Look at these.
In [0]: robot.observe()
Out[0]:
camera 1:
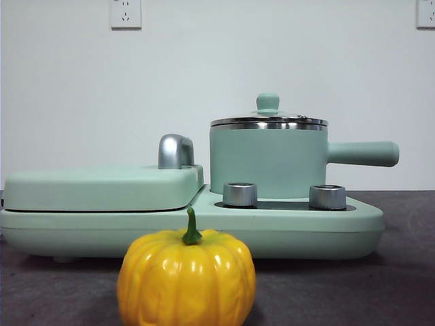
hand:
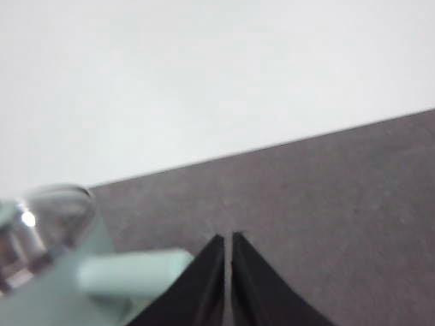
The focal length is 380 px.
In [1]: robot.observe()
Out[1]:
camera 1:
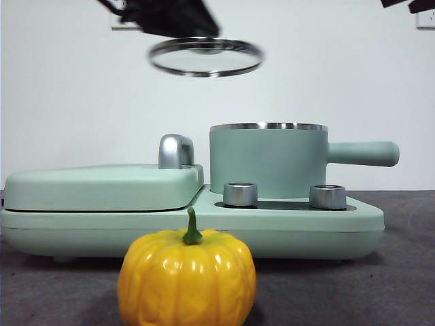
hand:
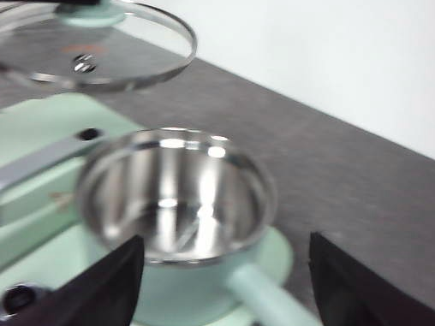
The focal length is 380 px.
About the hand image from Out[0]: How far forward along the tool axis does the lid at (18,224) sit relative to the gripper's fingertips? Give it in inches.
6.5
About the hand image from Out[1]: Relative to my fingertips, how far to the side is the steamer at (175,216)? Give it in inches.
left by 2.0
